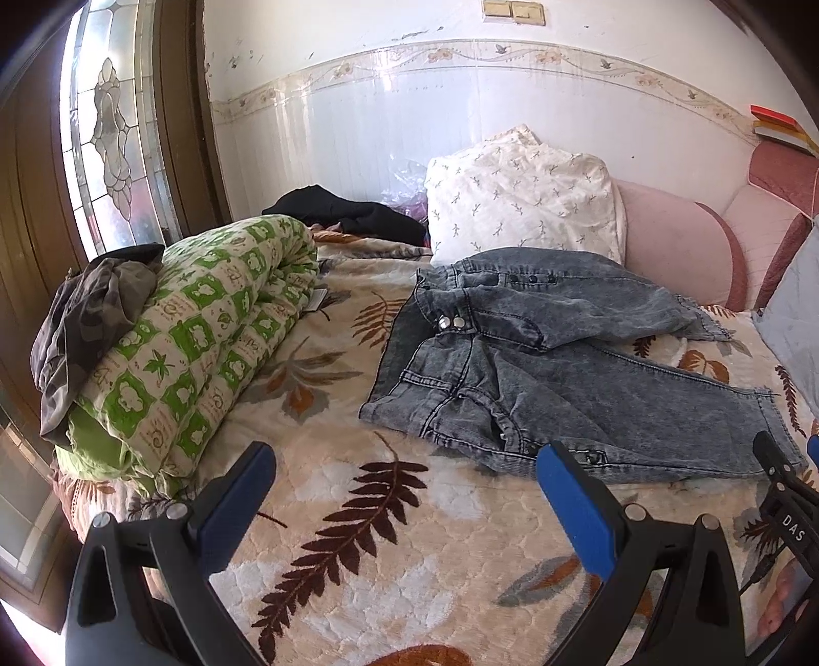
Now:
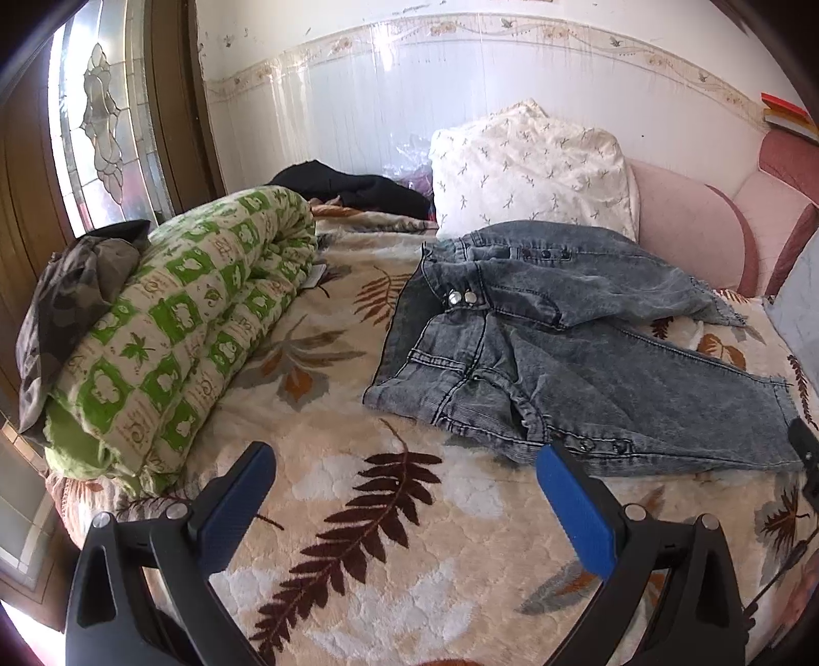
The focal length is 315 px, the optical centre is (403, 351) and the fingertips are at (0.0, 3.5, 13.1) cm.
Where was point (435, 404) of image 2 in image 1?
[423, 419]
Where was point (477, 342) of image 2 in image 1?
[463, 363]
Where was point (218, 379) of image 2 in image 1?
[228, 394]
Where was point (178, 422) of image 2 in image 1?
[192, 431]
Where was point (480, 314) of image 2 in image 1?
[467, 337]
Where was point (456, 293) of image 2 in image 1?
[445, 318]
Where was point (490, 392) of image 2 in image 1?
[473, 409]
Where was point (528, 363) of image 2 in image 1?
[508, 383]
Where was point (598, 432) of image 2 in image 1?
[572, 444]
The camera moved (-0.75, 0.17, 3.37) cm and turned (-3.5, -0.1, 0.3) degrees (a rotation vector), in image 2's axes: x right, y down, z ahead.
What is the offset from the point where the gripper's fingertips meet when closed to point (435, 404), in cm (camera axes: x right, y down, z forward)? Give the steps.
Match in image 1: (423, 419)
Lens distortion: too large to triangulate
Depth by eye ≈ 24.8 cm
Right of the camera = (x - centre x) · depth / focal length = (435 - 403) · 24.8 / 315 = 2.5 cm
Down from the camera = (y - centre y) · depth / focal length = (404 - 351) · 24.8 / 315 = 4.2 cm
Offset = (right, down, depth) - fingertips = (2.5, 4.2, 24.8) - (0.0, 3.5, 13.1) = (2.5, 0.7, 11.7) cm
Between the fingers? no
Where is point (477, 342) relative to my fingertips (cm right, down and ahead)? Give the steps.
Match in image 1: (463, 363)
Lens distortion: too large to triangulate
Depth by eye ≈ 31.3 cm
Right of the camera = (x - centre x) · depth / focal length = (477 - 403) · 31.3 / 315 = 7.4 cm
Down from the camera = (y - centre y) · depth / focal length = (342 - 351) · 31.3 / 315 = -0.9 cm
Offset = (right, down, depth) - fingertips = (7.4, -0.9, 31.3) - (0.0, 3.5, 13.1) = (7.4, -4.4, 18.2) cm
Between the fingers? no
